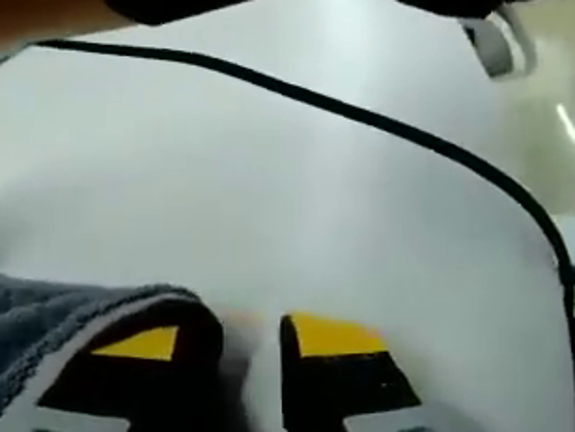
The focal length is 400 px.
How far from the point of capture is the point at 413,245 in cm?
14.4

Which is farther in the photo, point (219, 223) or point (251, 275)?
point (219, 223)

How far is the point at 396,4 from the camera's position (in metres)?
0.35

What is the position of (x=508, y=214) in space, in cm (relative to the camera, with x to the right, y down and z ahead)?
(8.8, 0.3, 14.0)

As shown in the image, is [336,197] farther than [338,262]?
Yes

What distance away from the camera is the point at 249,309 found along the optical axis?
140 millimetres

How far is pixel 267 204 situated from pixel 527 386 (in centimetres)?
13.1

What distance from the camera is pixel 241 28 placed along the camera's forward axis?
40.7 cm

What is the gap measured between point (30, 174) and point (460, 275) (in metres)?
0.29

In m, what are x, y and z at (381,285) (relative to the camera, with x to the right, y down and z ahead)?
(0.033, 0.025, 0.135)

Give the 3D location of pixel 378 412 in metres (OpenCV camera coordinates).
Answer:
(0.020, 0.041, 0.074)

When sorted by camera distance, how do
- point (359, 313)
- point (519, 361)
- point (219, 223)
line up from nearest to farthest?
1. point (519, 361)
2. point (359, 313)
3. point (219, 223)

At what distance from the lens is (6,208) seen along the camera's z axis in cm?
23.2

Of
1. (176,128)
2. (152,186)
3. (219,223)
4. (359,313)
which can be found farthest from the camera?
(176,128)

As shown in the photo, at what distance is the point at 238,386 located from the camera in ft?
0.39

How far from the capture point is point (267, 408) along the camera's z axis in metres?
0.11

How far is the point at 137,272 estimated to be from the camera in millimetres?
165

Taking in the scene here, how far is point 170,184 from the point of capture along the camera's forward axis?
0.692 ft

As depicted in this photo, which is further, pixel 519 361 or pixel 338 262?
pixel 338 262

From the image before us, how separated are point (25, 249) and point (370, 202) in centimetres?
18.8

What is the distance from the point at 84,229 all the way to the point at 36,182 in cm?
9.9

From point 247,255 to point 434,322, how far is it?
0.257ft

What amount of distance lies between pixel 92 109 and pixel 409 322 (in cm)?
33.7
